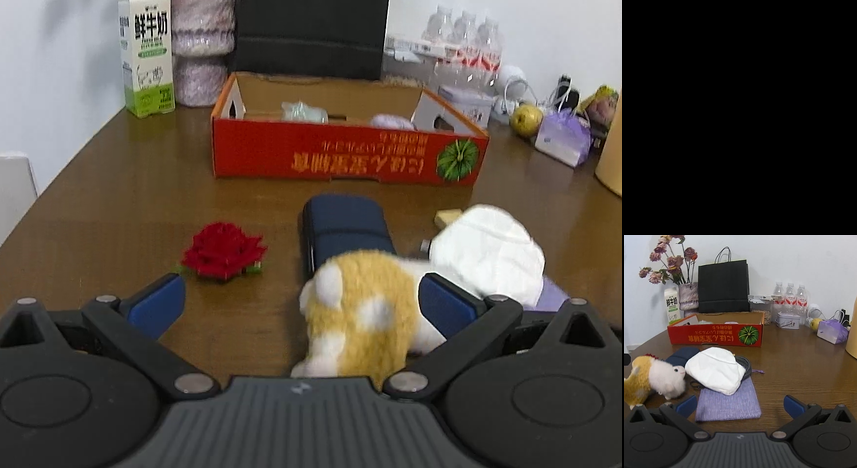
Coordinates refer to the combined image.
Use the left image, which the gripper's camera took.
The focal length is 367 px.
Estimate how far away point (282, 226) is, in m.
0.34
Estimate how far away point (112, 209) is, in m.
0.33
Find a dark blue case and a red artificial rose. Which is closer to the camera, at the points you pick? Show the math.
Dark blue case: at (346, 230), depth ≈ 28.8 cm
Red artificial rose: at (224, 256), depth ≈ 25.0 cm
Compare the depths: 25.0 < 28.8
Closer: red artificial rose
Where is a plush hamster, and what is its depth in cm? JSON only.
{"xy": [364, 316], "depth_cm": 16.9}
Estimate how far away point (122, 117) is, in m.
0.57
